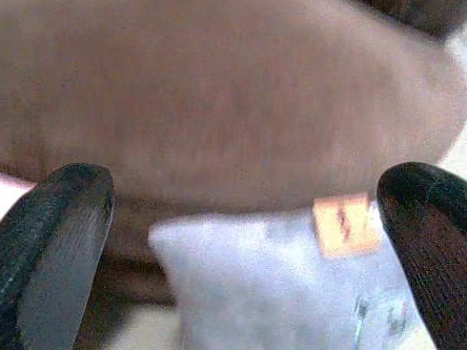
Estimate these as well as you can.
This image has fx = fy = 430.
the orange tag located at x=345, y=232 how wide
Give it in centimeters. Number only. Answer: 4.8
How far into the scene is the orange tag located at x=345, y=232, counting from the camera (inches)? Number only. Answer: 14.6
